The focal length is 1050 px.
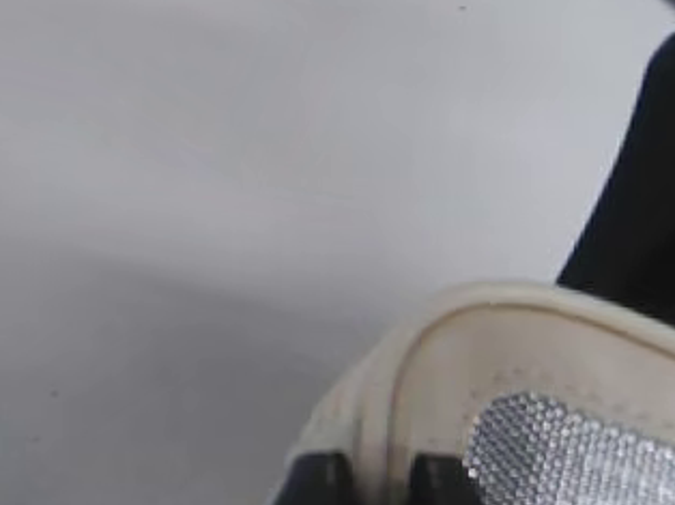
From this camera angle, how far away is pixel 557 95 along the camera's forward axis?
0.33 meters

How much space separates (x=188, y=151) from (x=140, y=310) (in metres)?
0.05

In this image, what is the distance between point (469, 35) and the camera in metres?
0.33

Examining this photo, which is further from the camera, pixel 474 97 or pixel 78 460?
pixel 474 97

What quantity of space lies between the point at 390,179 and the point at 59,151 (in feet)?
0.30

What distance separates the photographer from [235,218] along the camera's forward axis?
0.29 meters

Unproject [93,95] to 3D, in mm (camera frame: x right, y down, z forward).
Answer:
(-68, -44, 296)

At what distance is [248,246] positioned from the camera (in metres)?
0.29

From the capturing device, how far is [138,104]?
298 mm

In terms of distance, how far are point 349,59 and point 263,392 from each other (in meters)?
0.11

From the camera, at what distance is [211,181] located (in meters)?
0.29

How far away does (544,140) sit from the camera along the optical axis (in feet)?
1.06

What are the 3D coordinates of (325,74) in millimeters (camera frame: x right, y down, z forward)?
(-4, -53, 315)

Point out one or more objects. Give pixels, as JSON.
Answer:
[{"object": "bag", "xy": [525, 334]}]

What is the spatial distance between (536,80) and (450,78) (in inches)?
1.12

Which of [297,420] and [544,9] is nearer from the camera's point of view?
[297,420]

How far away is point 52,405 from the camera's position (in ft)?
0.86
